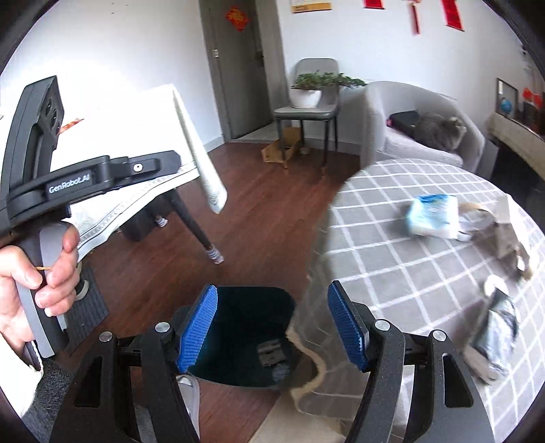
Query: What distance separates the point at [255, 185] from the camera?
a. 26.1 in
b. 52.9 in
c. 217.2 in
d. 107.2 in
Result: b.
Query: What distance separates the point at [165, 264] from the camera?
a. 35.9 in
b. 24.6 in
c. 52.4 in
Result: a.
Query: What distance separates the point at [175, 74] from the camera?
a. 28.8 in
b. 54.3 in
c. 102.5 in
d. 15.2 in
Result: b.
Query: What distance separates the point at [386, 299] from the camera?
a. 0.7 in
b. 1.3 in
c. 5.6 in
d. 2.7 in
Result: c.
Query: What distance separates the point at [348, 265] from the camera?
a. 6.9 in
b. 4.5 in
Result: a.
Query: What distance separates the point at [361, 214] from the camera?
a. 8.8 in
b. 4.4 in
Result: a.
